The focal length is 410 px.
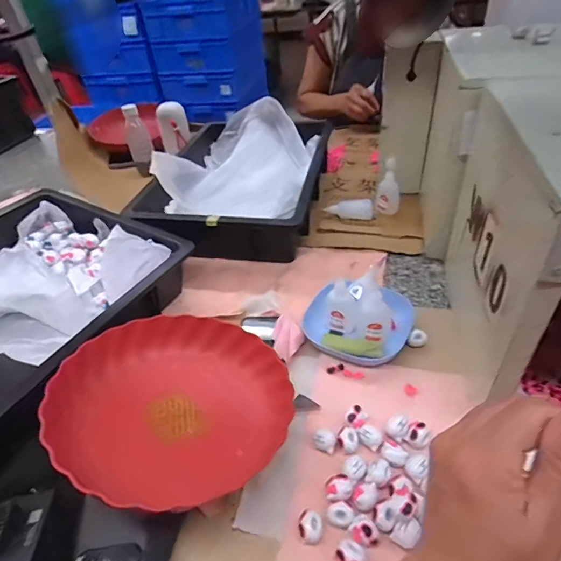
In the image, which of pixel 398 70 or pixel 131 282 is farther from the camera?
pixel 398 70

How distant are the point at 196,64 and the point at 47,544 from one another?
2238mm

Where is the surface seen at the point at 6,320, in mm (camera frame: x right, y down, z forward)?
(-393, 58, 588)

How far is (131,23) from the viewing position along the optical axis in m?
2.076

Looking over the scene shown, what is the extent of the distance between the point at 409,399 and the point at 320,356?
4.65 inches

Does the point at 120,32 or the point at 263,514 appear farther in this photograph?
the point at 120,32

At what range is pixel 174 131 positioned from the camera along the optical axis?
100.6cm

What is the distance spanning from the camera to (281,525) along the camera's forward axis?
0.390 m

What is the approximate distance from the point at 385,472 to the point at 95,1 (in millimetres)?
2564

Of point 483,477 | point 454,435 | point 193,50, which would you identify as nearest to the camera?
point 483,477

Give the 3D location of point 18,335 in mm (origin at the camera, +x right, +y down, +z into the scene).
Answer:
(-367, 76, 573)

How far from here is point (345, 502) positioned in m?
0.384

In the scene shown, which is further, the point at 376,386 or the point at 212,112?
the point at 212,112

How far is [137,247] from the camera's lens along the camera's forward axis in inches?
22.97

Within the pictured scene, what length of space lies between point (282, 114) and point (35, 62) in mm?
538

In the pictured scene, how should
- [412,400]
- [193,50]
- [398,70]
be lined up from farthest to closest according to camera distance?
[193,50] > [398,70] > [412,400]

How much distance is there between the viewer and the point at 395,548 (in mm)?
362

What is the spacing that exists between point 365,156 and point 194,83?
59.00 inches

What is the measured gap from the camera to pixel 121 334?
49.5 cm

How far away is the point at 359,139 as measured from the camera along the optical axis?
1.077m

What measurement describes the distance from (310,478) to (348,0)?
124.9cm

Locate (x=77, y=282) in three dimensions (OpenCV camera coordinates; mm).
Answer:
(-302, 4, 611)

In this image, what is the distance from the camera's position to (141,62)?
216.9cm
